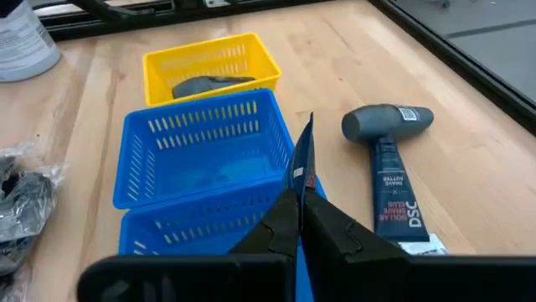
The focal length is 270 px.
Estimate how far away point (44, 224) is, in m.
0.260
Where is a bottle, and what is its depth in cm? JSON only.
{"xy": [30, 54], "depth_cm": 40.2}
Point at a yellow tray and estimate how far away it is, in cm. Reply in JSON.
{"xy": [233, 55], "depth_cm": 38.1}
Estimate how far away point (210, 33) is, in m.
0.492
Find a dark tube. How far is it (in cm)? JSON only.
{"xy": [399, 222], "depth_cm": 23.9}
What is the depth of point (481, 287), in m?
0.035
